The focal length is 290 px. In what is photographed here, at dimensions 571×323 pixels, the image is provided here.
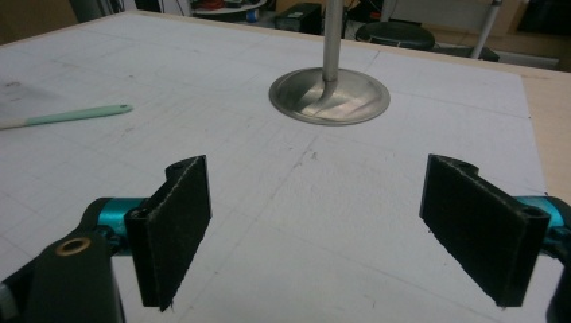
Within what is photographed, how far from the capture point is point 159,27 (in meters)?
0.591

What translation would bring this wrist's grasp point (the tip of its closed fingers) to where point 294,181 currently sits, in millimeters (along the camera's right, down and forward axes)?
(-1, 8, 138)

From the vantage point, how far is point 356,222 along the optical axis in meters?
0.217

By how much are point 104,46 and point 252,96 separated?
1.119ft

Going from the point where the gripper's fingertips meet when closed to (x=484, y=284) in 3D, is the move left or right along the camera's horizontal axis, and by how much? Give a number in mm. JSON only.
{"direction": "right", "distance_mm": 42}

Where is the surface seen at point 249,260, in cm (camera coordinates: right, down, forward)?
(-2.4, 6.6, 19.5)

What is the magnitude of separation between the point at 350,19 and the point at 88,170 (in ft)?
9.436

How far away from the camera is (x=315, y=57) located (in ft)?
1.488

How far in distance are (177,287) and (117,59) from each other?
0.494 m

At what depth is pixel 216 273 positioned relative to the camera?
7.43 inches

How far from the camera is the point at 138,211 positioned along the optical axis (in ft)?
0.217

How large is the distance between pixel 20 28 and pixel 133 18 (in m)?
1.353

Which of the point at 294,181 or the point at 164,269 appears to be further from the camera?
the point at 294,181

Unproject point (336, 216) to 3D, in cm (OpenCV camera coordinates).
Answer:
(3.8, 4.1, 22.2)

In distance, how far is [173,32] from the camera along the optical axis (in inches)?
22.22

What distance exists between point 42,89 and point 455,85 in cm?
54.8

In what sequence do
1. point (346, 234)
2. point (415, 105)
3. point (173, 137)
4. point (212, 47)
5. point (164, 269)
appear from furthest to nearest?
point (212, 47) > point (415, 105) > point (173, 137) > point (346, 234) > point (164, 269)

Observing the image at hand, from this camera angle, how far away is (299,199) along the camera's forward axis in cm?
23.4

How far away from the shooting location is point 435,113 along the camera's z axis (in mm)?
325

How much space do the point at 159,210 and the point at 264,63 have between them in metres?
0.403

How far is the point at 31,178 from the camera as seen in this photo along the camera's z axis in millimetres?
259

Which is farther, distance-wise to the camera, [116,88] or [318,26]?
[318,26]

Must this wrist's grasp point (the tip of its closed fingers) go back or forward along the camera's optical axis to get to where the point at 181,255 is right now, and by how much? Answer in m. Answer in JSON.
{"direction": "back", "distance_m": 0.034}

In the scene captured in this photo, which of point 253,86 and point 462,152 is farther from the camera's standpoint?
point 253,86

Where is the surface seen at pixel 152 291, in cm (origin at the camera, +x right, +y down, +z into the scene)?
(-3.1, 3.0, 6.8)

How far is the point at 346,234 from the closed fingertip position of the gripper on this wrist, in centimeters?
11.2

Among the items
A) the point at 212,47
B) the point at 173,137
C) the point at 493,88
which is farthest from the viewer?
the point at 212,47
